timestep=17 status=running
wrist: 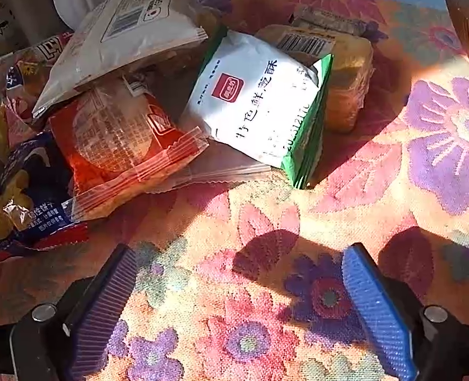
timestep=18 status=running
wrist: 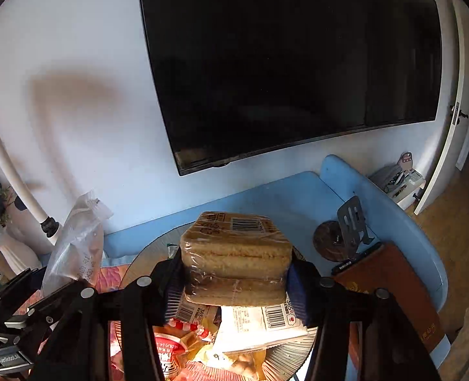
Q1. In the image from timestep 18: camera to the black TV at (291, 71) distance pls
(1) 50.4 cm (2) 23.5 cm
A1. (2)

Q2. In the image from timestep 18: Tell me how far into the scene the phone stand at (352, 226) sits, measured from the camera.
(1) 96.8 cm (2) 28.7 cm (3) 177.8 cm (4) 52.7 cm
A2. (2)

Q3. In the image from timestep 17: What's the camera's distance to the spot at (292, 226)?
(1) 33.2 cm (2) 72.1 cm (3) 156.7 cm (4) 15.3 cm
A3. (4)

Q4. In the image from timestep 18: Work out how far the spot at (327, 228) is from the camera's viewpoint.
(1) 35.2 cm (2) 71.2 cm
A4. (1)

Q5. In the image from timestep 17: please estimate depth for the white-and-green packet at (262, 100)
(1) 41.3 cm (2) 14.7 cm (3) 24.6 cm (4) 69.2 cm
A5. (2)

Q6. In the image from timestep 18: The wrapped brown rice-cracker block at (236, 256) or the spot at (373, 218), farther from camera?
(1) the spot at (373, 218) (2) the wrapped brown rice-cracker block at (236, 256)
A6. (1)

